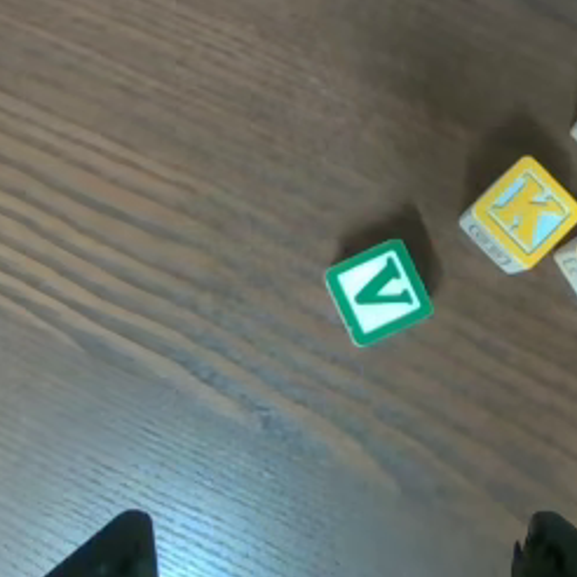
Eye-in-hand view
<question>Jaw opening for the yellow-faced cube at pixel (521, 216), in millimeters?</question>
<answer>About 34 millimeters.</answer>
